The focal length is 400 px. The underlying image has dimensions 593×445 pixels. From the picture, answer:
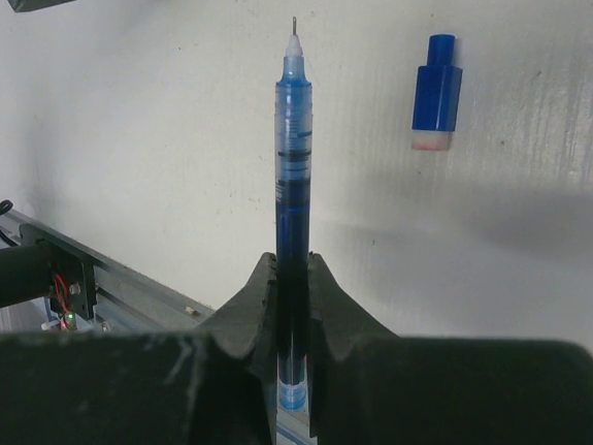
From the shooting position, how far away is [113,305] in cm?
38.1

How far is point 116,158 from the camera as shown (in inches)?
12.91

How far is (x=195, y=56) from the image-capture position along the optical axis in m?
0.241

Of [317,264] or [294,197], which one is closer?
[294,197]

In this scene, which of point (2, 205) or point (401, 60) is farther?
point (2, 205)

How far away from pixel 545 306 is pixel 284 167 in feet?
0.348

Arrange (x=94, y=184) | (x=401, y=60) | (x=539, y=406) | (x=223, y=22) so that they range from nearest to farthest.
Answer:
(x=539, y=406), (x=401, y=60), (x=223, y=22), (x=94, y=184)

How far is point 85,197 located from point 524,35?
1.232ft

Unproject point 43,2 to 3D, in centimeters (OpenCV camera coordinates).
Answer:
(-14.3, -12.4, 22.3)

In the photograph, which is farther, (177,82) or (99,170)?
(99,170)

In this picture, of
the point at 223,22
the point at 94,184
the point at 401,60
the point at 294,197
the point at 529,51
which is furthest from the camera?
the point at 94,184

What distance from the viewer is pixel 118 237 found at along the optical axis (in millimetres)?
347

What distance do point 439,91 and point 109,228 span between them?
0.310m

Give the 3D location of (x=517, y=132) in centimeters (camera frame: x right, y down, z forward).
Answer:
(7.6, -3.1, 13.6)

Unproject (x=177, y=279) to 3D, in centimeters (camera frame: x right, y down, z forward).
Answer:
(-8.7, 4.2, 29.5)

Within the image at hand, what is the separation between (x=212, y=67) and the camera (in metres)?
0.232

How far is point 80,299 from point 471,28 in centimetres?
42.1

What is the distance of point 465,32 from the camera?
5.55 inches

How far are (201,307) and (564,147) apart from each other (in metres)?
0.231

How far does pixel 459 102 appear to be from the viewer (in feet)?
0.480

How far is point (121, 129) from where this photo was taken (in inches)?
12.39

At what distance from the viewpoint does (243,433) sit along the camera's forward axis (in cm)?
6.3

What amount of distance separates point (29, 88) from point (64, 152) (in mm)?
105
